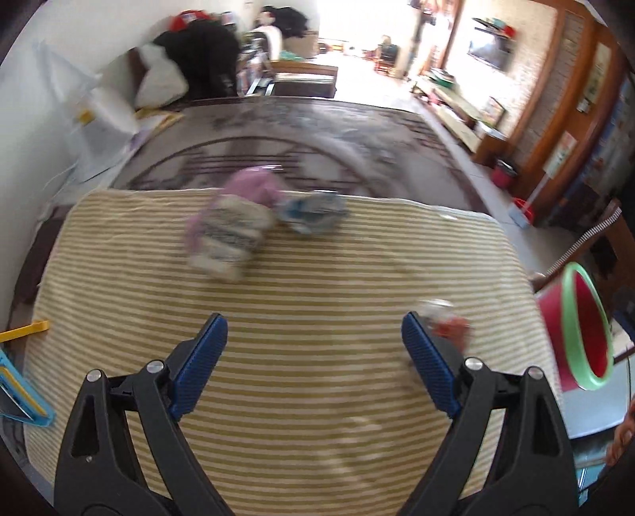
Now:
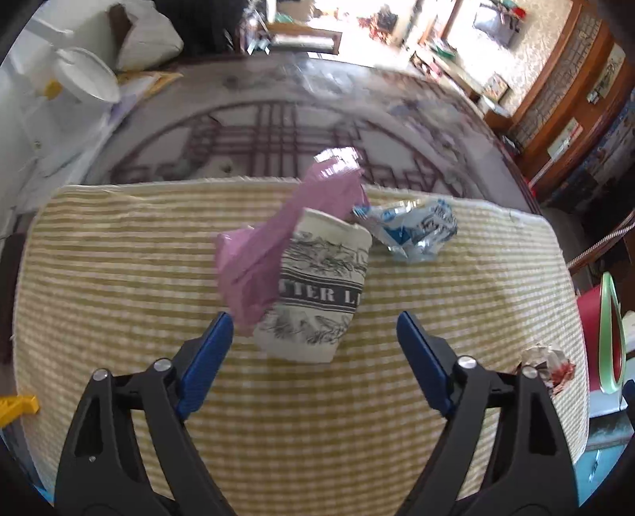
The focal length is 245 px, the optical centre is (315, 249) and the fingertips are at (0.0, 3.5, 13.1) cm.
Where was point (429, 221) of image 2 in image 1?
[318, 207]
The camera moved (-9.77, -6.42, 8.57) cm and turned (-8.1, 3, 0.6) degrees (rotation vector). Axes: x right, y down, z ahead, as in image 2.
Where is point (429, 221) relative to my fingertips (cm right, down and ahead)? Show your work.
Same point in image 1: (318, 207)
Lens distortion: too large to triangulate
Depth by eye ~ 18.1 cm
Right of the camera ~ 9.1 cm
Down from the camera ~ -2.2 cm
From the fingertips = (right, down, depth) - fingertips = (9.1, -2.2, 18.1) - (0.0, 3.5, 13.1) = (9.1, -5.7, 5.0) cm
If I closed now, would that point be between the fingertips? no
